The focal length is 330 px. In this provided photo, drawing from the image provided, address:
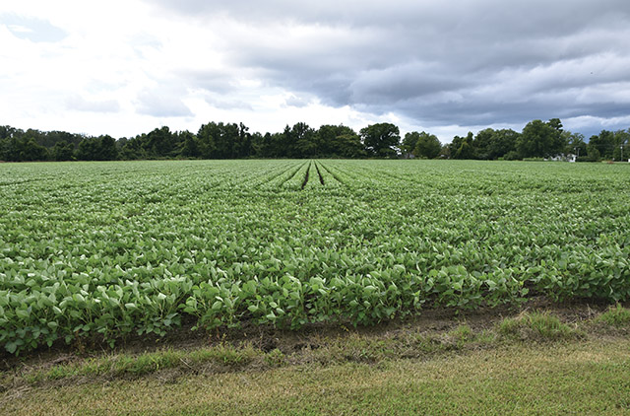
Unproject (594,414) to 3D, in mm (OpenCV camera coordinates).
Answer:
(2079, 1536, 2471)

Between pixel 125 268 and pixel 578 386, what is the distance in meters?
5.80

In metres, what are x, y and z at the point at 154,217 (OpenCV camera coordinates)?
(-4.43, 0.26, 9.13)

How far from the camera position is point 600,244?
6.07 meters

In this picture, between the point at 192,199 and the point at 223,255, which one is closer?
the point at 223,255

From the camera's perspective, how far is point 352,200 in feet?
41.5

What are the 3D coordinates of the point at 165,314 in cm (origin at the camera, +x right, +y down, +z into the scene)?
(-171, 122, 380)

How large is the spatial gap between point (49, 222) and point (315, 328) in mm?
8155

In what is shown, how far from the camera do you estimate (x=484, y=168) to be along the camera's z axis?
40188 millimetres

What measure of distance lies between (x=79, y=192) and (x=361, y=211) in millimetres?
12808

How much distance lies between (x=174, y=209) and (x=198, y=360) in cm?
789

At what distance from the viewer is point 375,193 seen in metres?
14.4

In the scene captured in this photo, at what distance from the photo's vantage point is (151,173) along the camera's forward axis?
101ft

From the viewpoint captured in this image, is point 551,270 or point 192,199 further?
point 192,199

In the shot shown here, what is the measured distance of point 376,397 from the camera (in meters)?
2.70

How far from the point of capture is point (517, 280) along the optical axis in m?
4.59

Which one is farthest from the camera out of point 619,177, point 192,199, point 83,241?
point 619,177

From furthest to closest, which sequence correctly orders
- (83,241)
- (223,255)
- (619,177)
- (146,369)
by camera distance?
(619,177) → (83,241) → (223,255) → (146,369)

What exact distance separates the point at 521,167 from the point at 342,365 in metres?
47.6

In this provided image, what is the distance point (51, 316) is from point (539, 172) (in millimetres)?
35663

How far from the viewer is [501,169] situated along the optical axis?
122 feet

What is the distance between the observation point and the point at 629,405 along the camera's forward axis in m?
2.56

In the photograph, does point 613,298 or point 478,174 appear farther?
point 478,174
